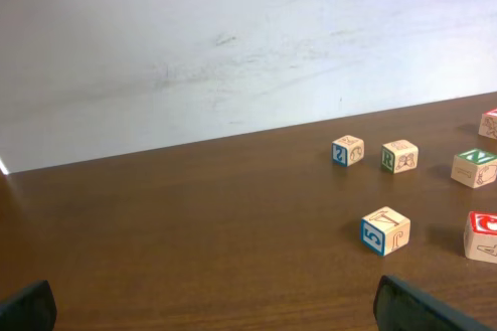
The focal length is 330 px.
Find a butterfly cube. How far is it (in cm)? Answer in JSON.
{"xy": [476, 163], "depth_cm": 34.9}
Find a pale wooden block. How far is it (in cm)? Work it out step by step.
Location: (492, 237)
Opposite edges: (487, 260), (495, 215)
Span in the image = √((495 − 487)² + (260 − 215)²) = 46 px
True span ≈ 4.0 cm
Distance = focal length × true span ÷ span in the image = 330 × 4.0 ÷ 46 = 28.7 cm
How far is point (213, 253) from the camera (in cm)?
36.1
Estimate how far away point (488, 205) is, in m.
0.33
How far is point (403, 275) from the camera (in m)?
0.28
